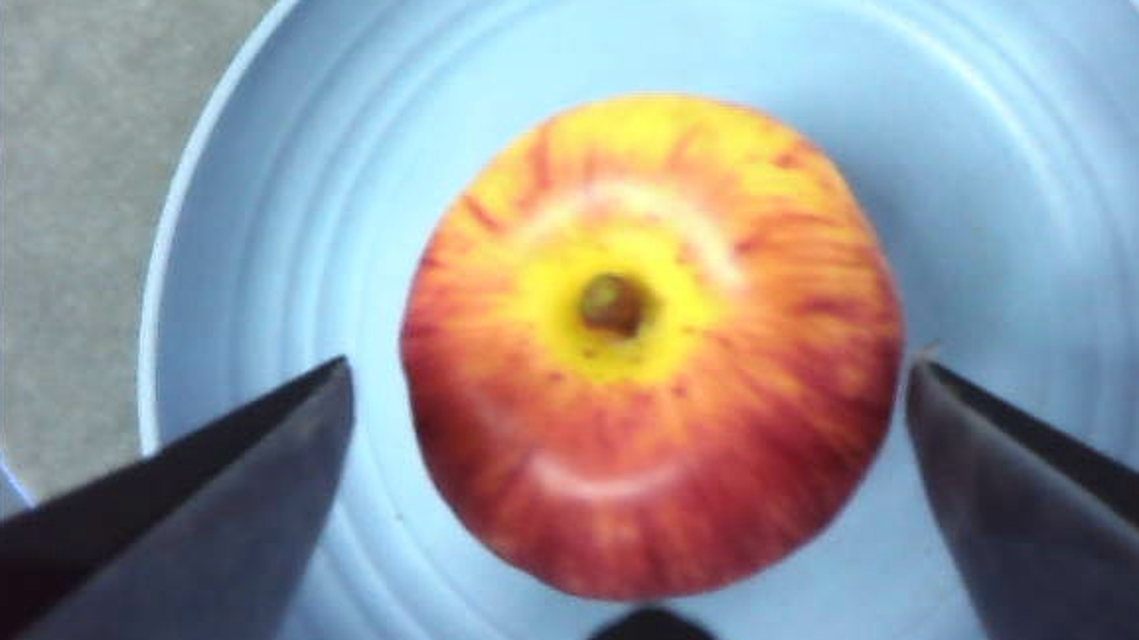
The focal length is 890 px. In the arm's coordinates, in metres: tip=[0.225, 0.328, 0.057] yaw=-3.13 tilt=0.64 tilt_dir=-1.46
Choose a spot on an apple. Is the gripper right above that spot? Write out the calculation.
Apple: at (654, 340)
Going straight down, the gripper lands at: (638, 380)
Offset right in the image ≈ 0.004 m
Offset up in the image ≈ 0.003 m
Image right, in the arm's axes = (cos(yaw), sin(yaw)) = (cos(-3.13), sin(-3.13)) = (-1.000, -0.012)
Image up, in the arm's axes = (-sin(yaw), cos(yaw)) = (0.012, -1.000)
Move = offset right × image right + offset up × image up = 0.004 × (-1.000, -0.012) + 0.003 × (0.012, -1.000) = (-0.004, -0.003) m
Target = tip + move = (0.225, 0.328) + (-0.004, -0.003) = (0.221, 0.325) m
Length of the move = √((-0.004)² + (-0.003)²) = 0.005 m
Lined up (within 0.02 m)? 0.005 < 0.02, so yes
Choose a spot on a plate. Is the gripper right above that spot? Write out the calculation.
Plate: at (1021, 74)
Going straight down, the gripper lands at: (638, 380)
Offset right in the image ≈ 0.074 m
Offset up in the image ≈ 0.063 m
Image right, in the arm's axes = (cos(yaw), sin(yaw)) = (cos(-3.13), sin(-3.13)) = (-1.000, -0.012)
Image up, in the arm's axes = (-sin(yaw), cos(yaw)) = (0.012, -1.000)
Move = offset right × image right + offset up × image up = 0.074 × (-1.000, -0.012) + 0.063 × (0.012, -1.000) = (-0.073, -0.064) m
Target = tip + move = (0.225, 0.328) + (-0.073, -0.064) = (0.152, 0.264) m
Length of the move = √((-0.073)² + (-0.064)²) = 0.097 m
Lined up (within 0.02 m)? 0.097 ≥ 0.02, so no
